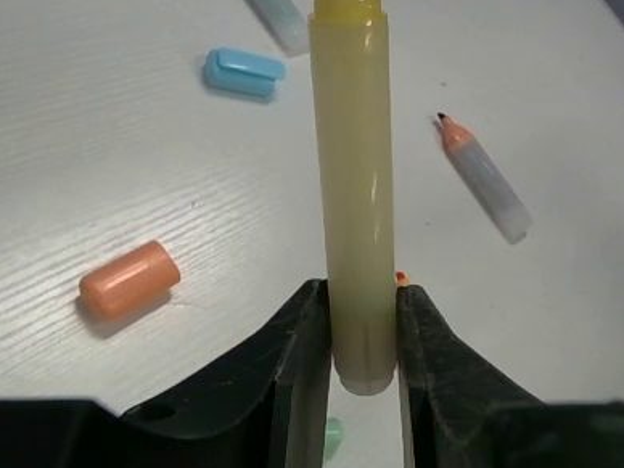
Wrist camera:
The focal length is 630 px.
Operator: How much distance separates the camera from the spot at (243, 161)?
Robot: 36.6 cm, roughly.
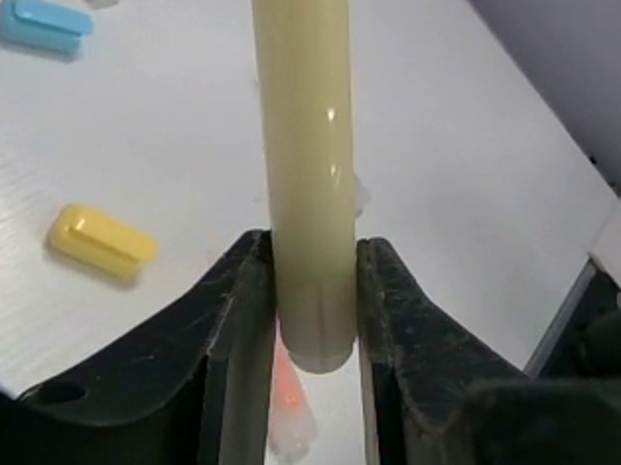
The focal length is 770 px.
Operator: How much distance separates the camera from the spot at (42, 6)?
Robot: 39.1 cm, roughly.
